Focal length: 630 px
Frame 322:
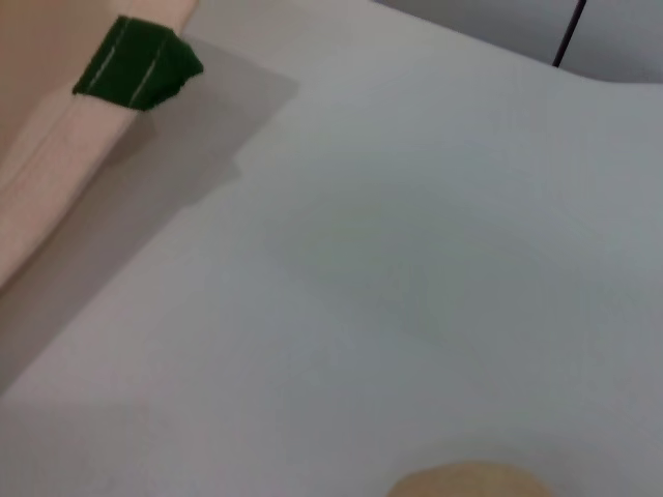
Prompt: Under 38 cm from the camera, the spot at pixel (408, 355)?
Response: yes

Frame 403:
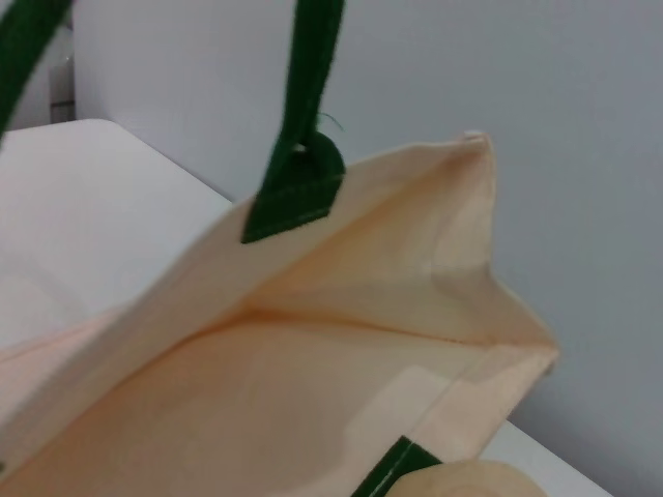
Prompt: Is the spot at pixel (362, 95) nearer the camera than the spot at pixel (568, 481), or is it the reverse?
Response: spot at pixel (568, 481)

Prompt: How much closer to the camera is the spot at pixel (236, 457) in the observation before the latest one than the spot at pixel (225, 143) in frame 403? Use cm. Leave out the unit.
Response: 41.2

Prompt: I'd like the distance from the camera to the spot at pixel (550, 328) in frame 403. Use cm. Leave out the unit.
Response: 44.1

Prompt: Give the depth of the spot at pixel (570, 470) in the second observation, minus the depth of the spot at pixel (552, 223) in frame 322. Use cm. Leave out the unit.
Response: 11.6

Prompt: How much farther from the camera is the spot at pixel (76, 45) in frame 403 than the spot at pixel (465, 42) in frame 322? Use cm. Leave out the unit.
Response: 40.4

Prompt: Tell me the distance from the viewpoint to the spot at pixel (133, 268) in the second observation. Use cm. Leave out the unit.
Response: 52.7

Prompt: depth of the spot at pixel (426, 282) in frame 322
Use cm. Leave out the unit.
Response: 28.1

